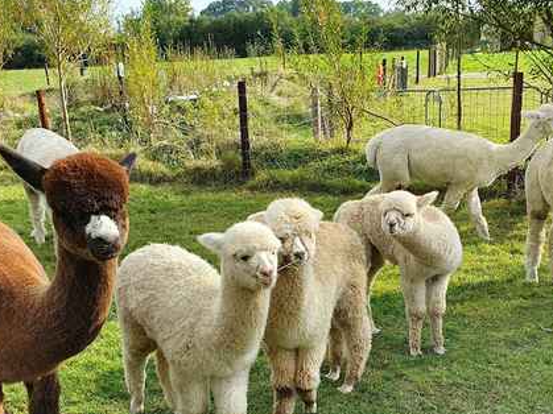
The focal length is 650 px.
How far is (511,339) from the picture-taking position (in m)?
5.04

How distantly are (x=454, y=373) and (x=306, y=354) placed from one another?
1.37m

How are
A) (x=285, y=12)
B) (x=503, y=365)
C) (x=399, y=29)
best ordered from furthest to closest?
(x=399, y=29) > (x=285, y=12) > (x=503, y=365)

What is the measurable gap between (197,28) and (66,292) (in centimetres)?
3721

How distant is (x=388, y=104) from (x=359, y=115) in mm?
929

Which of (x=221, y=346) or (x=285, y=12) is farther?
(x=285, y=12)

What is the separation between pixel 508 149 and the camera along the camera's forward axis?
687 centimetres

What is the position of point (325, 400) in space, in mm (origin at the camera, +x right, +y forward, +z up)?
(330, 4323, -1303)

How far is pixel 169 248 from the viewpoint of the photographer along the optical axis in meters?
4.00

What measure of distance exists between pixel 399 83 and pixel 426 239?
15777mm

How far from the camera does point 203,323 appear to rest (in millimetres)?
3284

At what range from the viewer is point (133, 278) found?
12.4ft

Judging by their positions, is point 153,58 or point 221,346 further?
point 153,58

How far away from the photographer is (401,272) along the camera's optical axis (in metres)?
4.71

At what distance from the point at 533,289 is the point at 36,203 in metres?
5.69

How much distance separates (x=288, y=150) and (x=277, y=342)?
304 inches

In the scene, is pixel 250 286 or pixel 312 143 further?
pixel 312 143

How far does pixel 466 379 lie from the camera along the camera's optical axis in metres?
4.45

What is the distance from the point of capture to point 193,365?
3283 millimetres

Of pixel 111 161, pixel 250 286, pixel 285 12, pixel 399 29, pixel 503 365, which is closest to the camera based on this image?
pixel 111 161

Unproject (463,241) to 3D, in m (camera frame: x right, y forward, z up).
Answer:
(2.17, 7.33, -0.41)

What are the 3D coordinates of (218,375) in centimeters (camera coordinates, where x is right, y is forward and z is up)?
(-29, 326, -84)

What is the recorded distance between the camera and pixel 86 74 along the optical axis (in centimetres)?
1950
